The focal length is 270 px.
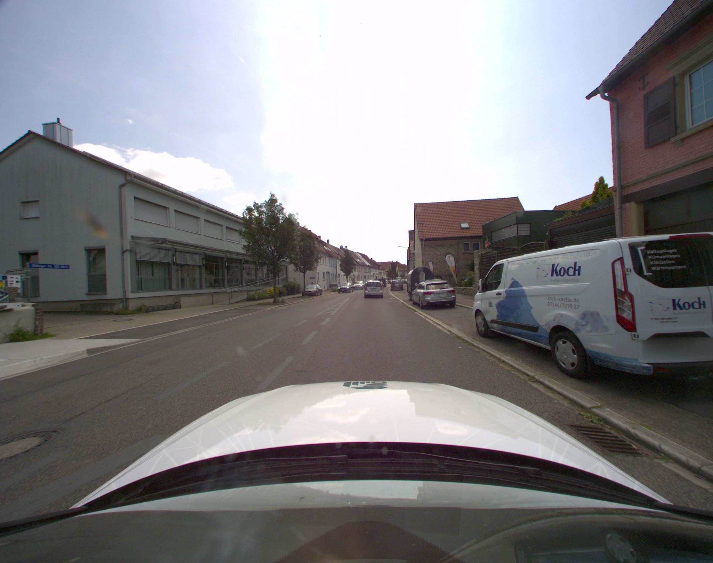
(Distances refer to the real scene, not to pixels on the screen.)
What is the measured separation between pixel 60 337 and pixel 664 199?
20034 millimetres

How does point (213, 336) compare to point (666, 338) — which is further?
point (213, 336)

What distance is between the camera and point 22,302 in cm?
842

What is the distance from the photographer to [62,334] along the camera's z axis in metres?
9.52

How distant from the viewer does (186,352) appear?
6545mm

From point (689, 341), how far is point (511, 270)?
8.74ft

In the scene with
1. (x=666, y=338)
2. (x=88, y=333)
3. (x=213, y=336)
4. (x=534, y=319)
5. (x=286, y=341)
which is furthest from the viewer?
(x=88, y=333)

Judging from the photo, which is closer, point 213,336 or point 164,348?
point 164,348

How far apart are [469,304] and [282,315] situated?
9197mm

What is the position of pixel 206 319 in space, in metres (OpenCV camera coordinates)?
(-7.72, 1.93, 13.26)

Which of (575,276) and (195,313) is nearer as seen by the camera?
(575,276)

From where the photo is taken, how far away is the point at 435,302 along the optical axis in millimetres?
13199

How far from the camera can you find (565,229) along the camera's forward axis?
1103 centimetres

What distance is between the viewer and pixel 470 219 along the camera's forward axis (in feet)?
125

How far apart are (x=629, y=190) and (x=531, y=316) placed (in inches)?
280

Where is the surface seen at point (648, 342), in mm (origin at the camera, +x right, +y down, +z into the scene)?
(3403, 728, 3159)

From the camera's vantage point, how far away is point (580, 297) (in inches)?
148

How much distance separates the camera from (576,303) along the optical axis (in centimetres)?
380

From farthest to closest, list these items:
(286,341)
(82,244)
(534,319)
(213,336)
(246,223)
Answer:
(246,223)
(82,244)
(213,336)
(286,341)
(534,319)

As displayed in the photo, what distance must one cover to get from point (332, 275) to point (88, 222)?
40190 millimetres

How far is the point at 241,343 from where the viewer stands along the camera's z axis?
23.9 ft

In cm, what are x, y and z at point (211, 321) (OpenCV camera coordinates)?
(-699, 193, 1243)

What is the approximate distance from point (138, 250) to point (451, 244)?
3340 centimetres
